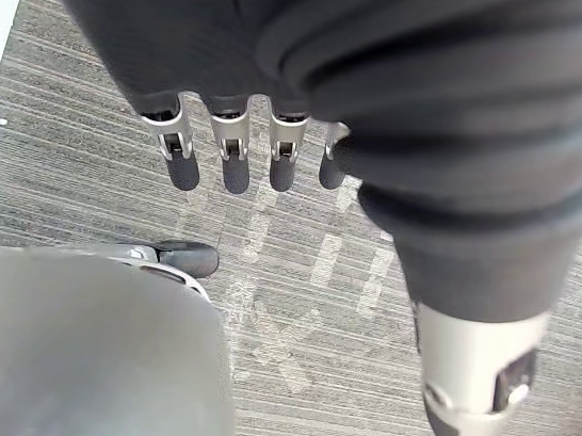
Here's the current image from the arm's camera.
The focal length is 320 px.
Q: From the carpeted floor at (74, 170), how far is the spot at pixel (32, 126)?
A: roughly 3.5 in
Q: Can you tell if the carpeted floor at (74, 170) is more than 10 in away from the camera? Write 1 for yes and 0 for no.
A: 1
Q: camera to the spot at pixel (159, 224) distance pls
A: roughly 23.5 in
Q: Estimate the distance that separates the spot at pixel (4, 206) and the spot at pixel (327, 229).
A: roughly 22.4 in
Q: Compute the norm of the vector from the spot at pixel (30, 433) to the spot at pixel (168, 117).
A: roughly 4.6 in
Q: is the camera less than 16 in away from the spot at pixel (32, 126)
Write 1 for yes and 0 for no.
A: 0
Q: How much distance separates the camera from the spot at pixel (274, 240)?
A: roughly 25.5 in
